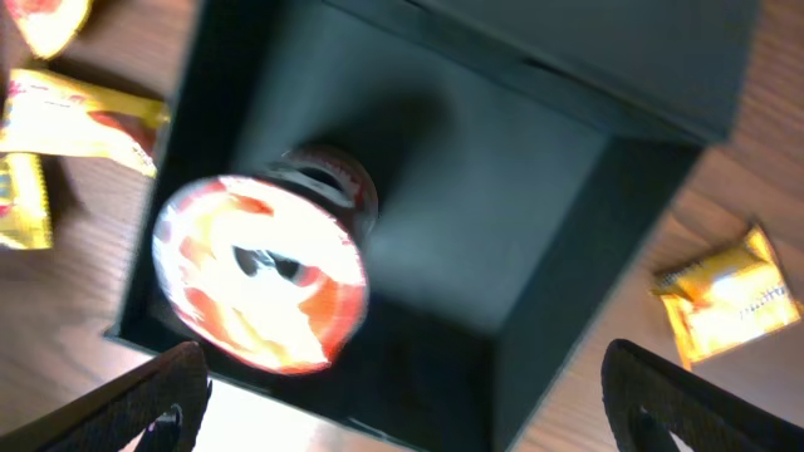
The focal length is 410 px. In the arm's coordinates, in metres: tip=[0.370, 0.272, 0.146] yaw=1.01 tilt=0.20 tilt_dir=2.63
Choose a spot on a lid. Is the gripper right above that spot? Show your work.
Lid: at (260, 271)
Going straight down, the gripper lands at: (402, 224)
Error right in the image ~ -0.047 m
Error up in the image ~ 0.008 m (as if seen from straight overhead; perspective puts the point's pixel below the landing spot)
Image right, in the arm's axes = (cos(yaw), sin(yaw)) = (cos(1.01), sin(1.01)) = (0.532, 0.847)
Image up, in the arm's axes = (-sin(yaw), cos(yaw)) = (-0.847, 0.532)
Move = error right * image right + error up * image up = -0.047 * (0.532, 0.847) + 0.008 * (-0.847, 0.532) = (-0.032, -0.036) m
Goal = tip + move = (0.370, 0.272) + (-0.032, -0.036) = (0.338, 0.236) m
Length of the move = sqrt((-0.032)**2 + (-0.036)**2) = 0.048 m
Lined up (within 0.02 m)? 0.048 >= 0.02, so no
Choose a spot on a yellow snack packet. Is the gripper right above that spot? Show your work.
Yellow snack packet: at (730, 305)
Going straight down, the gripper lands at: (402, 224)
Error right in the image ~ 0.186 m
Error up in the image ~ -0.040 m
Image right, in the arm's axes = (cos(yaw), sin(yaw)) = (cos(1.01), sin(1.01)) = (0.532, 0.847)
Image up, in the arm's axes = (-sin(yaw), cos(yaw)) = (-0.847, 0.532)
Move = error right * image right + error up * image up = 0.186 * (0.532, 0.847) + (-0.040) * (-0.847, 0.532) = (0.133, 0.136) m
Goal = tip + move = (0.370, 0.272) + (0.133, 0.136) = (0.503, 0.408) m
Length of the move = sqrt(0.133**2 + 0.136**2) = 0.190 m
Lined up (within 0.02 m)? 0.190 >= 0.02, so no
